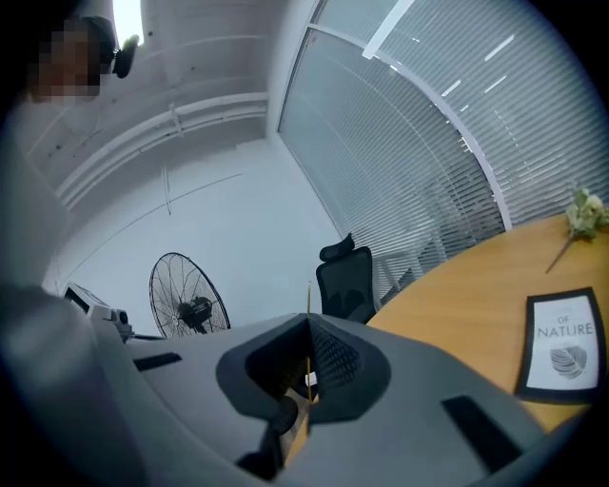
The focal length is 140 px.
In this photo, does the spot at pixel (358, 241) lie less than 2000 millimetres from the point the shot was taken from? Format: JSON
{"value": true}
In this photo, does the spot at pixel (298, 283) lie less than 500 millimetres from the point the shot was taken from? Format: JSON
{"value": false}
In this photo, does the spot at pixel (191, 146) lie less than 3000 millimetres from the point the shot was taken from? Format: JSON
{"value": true}
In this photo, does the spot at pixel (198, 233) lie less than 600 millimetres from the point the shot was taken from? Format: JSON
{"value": false}
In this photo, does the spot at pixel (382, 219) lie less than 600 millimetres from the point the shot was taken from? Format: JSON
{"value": false}
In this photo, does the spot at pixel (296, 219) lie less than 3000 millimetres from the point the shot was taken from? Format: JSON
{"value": true}
